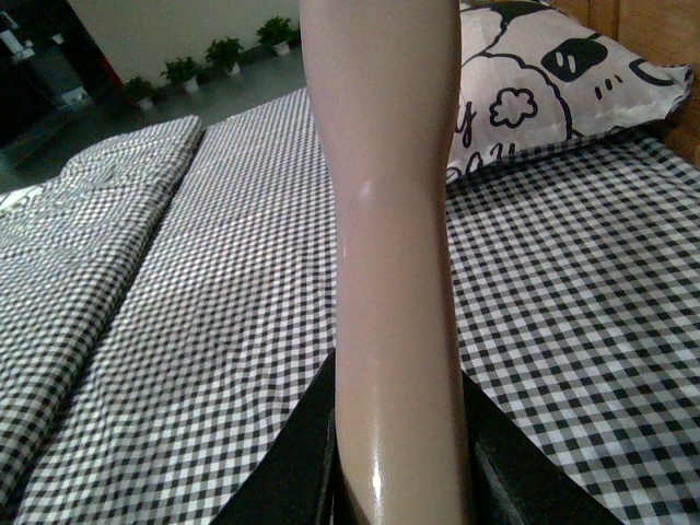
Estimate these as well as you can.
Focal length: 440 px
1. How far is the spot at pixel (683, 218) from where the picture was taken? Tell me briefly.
In this image, the depth of the spot at pixel (683, 218) is roughly 21.6 in.
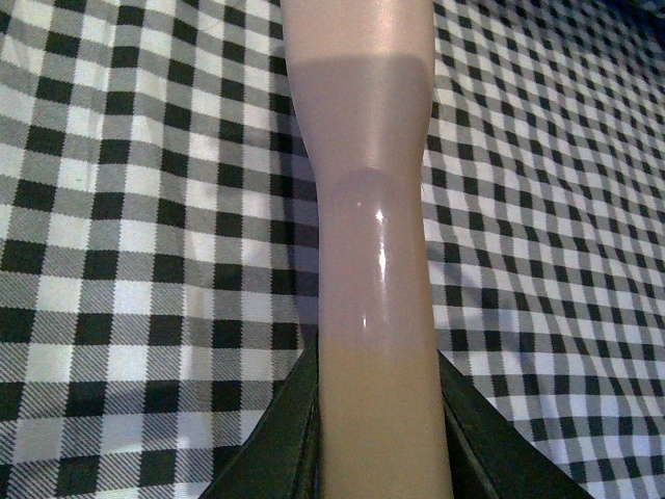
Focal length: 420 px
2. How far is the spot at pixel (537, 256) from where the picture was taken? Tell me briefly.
In this image, the depth of the spot at pixel (537, 256) is roughly 9.0 in.
